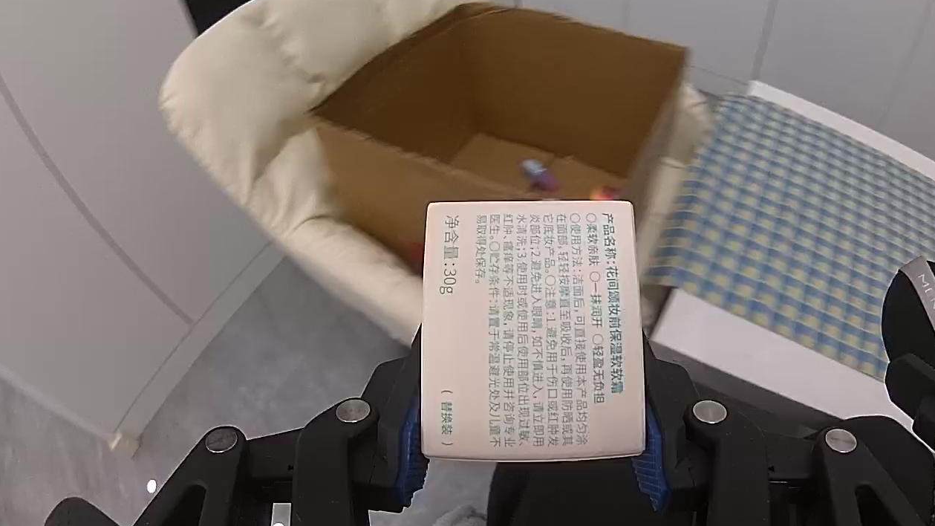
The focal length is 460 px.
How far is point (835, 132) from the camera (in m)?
0.64
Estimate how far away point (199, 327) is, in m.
0.88
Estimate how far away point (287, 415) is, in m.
0.81
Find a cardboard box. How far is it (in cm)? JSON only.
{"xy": [491, 88], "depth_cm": 62.7}
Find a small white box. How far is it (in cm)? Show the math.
Pixel: (532, 312)
Edges: (422, 330), (641, 330)
Span in pixels = 641 - 422 = 219 px
Real span ≈ 4.2 cm
Distance = focal length · real span / span in pixels = 460 · 4.2 / 219 = 8.8 cm
